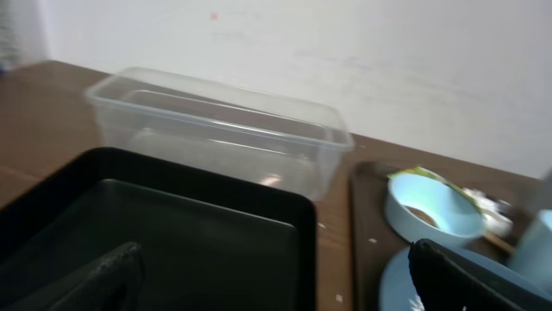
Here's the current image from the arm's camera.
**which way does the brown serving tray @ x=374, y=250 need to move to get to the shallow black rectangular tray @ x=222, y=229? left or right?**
left

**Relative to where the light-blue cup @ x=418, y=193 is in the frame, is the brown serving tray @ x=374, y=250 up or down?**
down

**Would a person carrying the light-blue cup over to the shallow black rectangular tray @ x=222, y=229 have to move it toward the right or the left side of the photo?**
left

